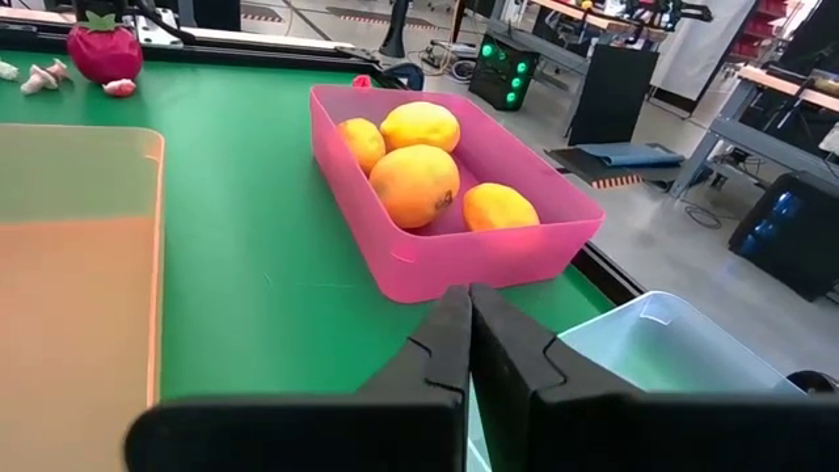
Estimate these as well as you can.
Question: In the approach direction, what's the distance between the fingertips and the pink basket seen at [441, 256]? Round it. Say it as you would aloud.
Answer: sixteen centimetres

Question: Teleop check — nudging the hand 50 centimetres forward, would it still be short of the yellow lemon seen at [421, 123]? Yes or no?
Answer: no

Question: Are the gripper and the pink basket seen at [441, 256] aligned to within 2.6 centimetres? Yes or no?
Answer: no

